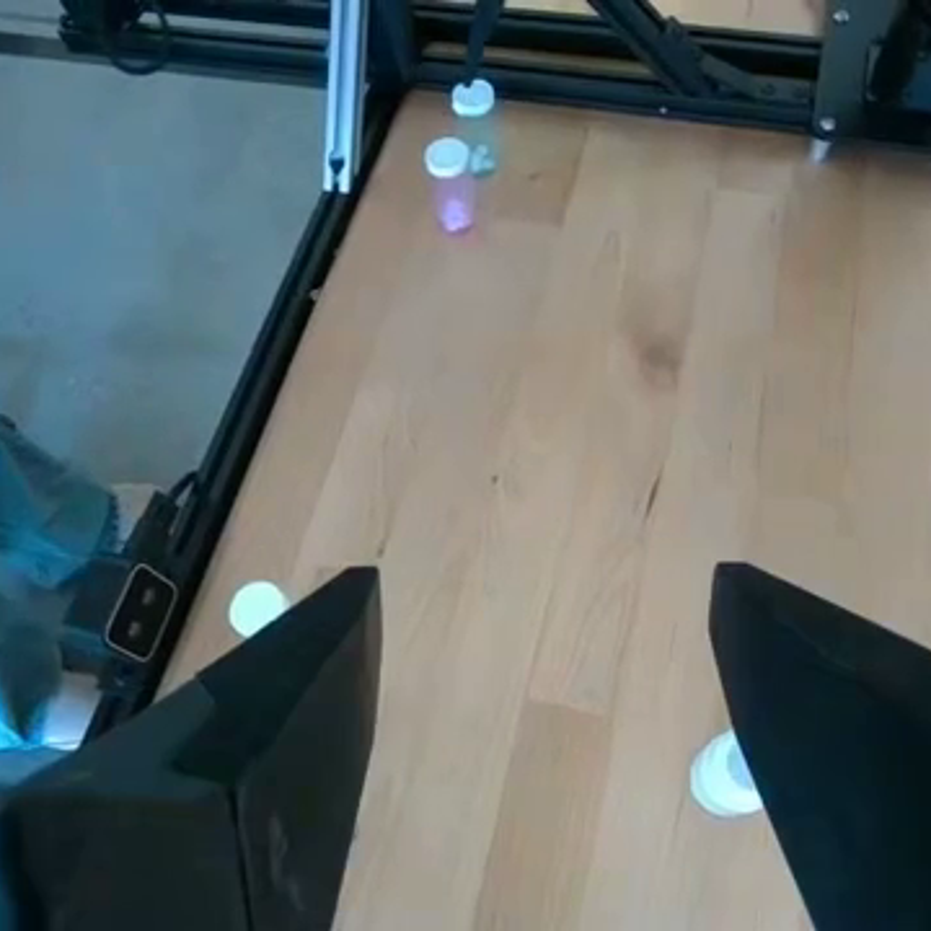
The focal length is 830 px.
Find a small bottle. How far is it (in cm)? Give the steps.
Position in the image: (446, 153)
Edge pixels: (444, 137), (459, 232)
Span in the image = sqrt((459 - 444)^2 + (232 - 137)^2) = 96 px
Actual span: about 6.5 cm
Depth = focal length * actual span / span in the image = 830 * 6.5 / 96 = 56.2 cm
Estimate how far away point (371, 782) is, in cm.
41.4
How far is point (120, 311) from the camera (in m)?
1.673
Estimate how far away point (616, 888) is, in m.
0.382
